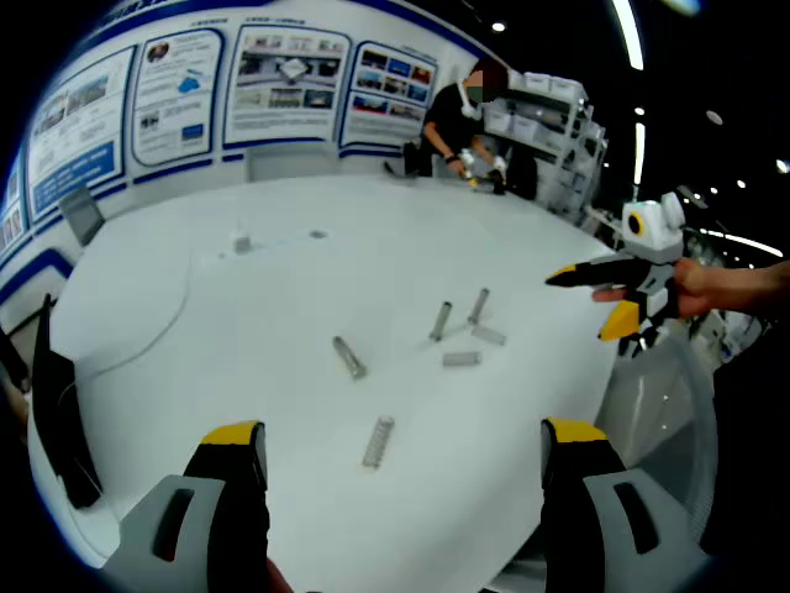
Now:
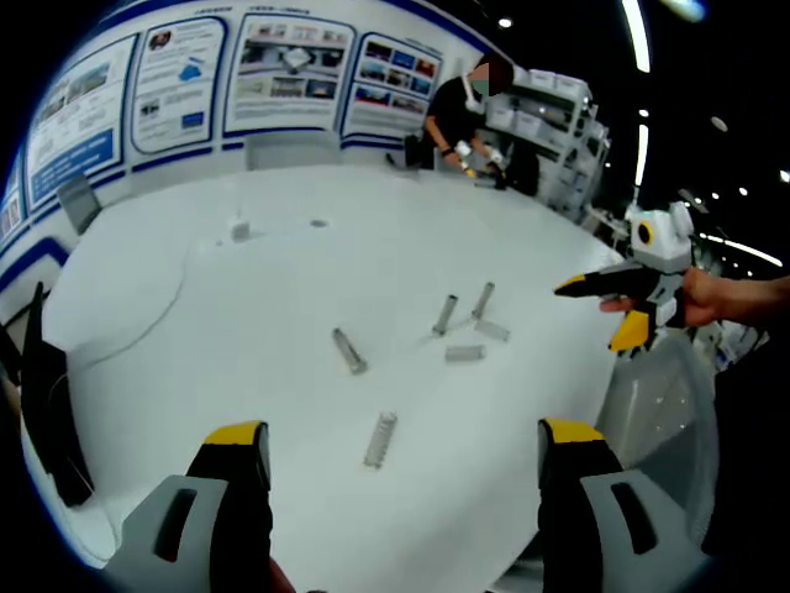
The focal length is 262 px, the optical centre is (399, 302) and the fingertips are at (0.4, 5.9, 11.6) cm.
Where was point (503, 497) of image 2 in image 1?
[503, 498]
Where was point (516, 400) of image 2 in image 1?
[514, 403]
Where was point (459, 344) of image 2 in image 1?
[456, 350]
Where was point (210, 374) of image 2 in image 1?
[213, 381]
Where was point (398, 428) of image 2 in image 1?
[395, 430]
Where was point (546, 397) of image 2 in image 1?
[545, 397]
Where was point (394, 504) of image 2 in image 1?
[392, 504]
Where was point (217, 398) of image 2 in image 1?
[220, 403]
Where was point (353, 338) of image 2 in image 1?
[352, 344]
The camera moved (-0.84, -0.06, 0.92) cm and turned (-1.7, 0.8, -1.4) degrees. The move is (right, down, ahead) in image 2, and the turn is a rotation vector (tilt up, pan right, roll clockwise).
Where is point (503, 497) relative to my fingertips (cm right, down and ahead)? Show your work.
Same point in image 1: (503, 498)
Lens distortion: too large to triangulate
Estimated depth ≈ 17.9 cm
Right of the camera ≈ 9.6 cm
Down from the camera ≈ 18.0 cm
From the fingertips = (right, down, depth) - fingertips = (9.6, 18.0, 17.9) - (0.4, 5.9, 11.6) = (9.2, 12.1, 6.3) cm
If I closed now, would that point be between the fingertips? no
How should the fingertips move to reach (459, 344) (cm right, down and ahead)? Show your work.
Same point in image 1: (456, 350)
Lens distortion: small
Corrected for the turn = (456, 350) rotated by (1.7, -0.8, 1.4) degrees = (451, 343)
Disparity in x = 451 - 459 = -8 px, too small to triangulate
Estimated depth ≈ 32.8 cm
Right of the camera ≈ 7.7 cm
Down from the camera ≈ 5.4 cm
From the fingertips = (right, down, depth) - fingertips = (7.7, 5.4, 32.8) - (0.4, 5.9, 11.6) = (7.3, -0.5, 21.2) cm
If I closed now, would that point be between the fingertips? no
